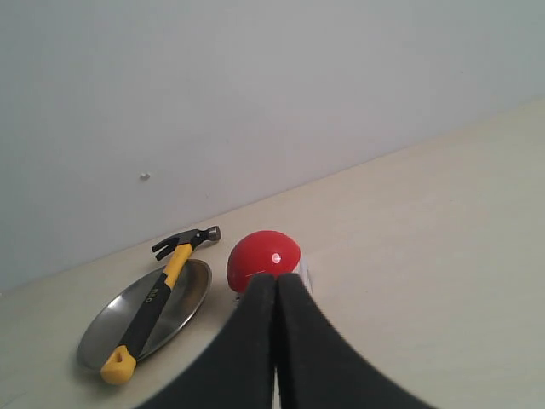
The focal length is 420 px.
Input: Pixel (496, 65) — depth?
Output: 23.1 inches
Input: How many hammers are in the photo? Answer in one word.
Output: One
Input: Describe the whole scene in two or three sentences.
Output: A shallow metal bowl sits on a light-coloured table with a hammer resting across it. Next to it is a rounded red button-like object on a pale base, with a plain light wall behind. The dark shape of the gripper reaches up from the bottom of the view.
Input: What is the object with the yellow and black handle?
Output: It is a hammer.
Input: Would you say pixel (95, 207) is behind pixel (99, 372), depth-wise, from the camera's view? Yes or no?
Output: Yes
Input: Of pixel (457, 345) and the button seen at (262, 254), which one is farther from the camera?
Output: The button seen at (262, 254)
